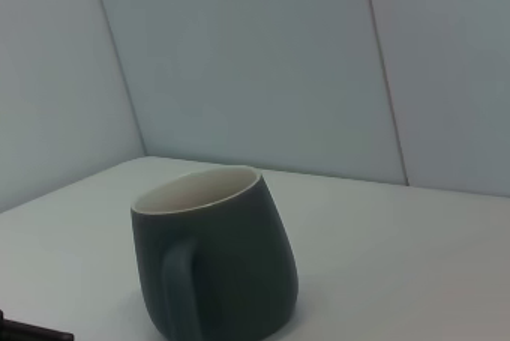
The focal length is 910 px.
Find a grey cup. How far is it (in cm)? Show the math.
Position in the image: (216, 262)
Opposite edges: (142, 279), (289, 242)
Size in the image = sqrt((289 - 142)^2 + (279 - 242)^2) = 152 px
True size: about 8.8 cm
Depth = focal length * true size / size in the image = 910 * 8.8 / 152 = 52.7 cm
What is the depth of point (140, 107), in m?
1.001
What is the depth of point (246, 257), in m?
0.502
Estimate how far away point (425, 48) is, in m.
0.635
